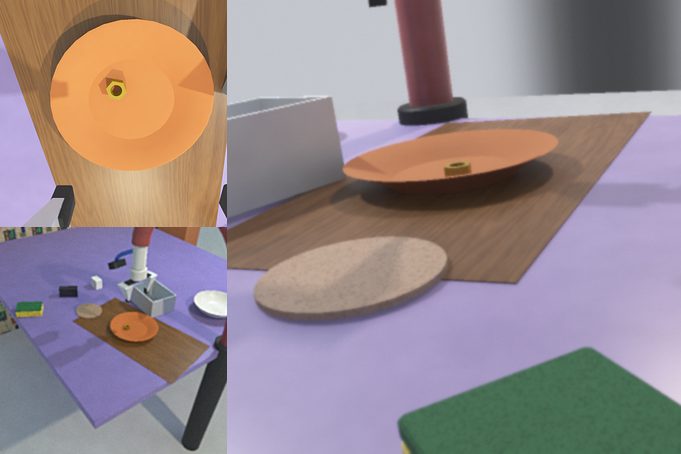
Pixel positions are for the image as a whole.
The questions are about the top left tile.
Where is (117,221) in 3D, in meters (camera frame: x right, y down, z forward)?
(0.006, 0.178, 0.324)

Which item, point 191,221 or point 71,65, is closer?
point 71,65

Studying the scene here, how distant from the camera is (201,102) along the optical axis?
0.210 m

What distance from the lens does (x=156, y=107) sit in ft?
0.748

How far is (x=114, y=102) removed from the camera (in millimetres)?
227

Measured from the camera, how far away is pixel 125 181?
0.935 ft

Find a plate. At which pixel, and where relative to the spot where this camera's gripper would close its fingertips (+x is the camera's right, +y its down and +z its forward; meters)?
(149, 103), offset (0.024, -0.055, 0.121)

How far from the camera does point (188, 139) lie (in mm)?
229

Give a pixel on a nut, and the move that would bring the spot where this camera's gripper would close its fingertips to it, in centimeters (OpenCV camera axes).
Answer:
(116, 94), offset (-1.5, -6.4, 11.2)

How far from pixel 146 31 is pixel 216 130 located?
153 millimetres

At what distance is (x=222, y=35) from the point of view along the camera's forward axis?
195 mm

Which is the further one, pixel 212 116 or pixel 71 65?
pixel 212 116

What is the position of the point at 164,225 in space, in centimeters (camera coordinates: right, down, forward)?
(8.5, 18.7, 32.5)

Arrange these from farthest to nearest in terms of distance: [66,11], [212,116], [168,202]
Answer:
[168,202]
[212,116]
[66,11]

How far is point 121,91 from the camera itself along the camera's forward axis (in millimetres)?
215

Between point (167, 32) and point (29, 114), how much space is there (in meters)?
0.181

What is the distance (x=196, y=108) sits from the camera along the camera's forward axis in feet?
0.705

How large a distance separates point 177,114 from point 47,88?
153 millimetres
